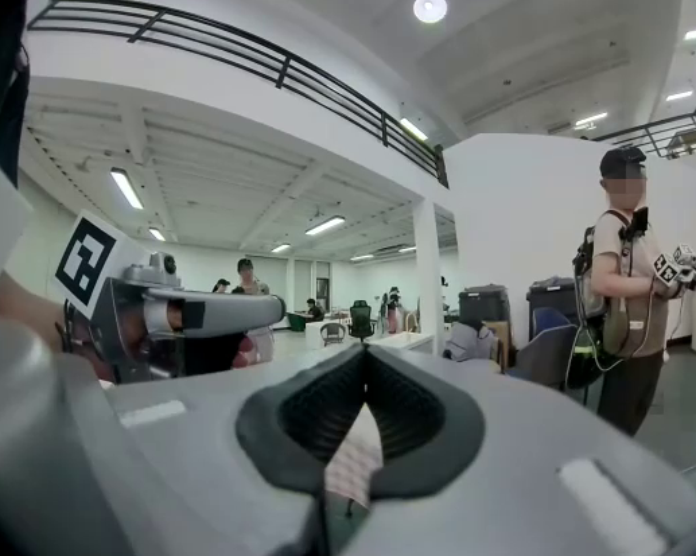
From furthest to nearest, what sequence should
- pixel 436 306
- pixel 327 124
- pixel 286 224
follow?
pixel 286 224, pixel 436 306, pixel 327 124

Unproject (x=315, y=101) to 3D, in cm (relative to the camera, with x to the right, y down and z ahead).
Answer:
(-39.1, -186.7, 169.7)

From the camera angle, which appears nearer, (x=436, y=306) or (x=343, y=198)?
(x=436, y=306)

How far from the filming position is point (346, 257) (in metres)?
6.175

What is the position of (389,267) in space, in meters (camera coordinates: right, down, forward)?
(1.250, -0.310, 6.016)

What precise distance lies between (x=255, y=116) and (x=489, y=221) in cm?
324.3

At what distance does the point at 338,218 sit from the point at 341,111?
5.163 ft

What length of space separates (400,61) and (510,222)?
154.93 inches

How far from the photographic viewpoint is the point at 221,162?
194.4cm

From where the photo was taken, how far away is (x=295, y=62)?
5.292ft

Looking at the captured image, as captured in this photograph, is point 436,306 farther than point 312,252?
No

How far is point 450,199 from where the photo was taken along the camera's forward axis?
301.3cm

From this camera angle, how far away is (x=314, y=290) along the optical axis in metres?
6.040

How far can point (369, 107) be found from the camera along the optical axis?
2.309 meters

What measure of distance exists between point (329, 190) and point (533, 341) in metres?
2.842

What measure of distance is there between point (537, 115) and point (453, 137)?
3.360 metres

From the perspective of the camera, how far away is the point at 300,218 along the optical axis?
3888 millimetres

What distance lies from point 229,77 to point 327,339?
14.041 ft

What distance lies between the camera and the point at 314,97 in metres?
1.793

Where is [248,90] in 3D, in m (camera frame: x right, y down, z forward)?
(-0.848, -1.452, 1.148)

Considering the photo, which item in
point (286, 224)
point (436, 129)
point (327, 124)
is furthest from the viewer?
point (436, 129)

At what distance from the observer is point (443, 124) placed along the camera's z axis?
3689mm

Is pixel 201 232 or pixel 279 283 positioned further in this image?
pixel 279 283
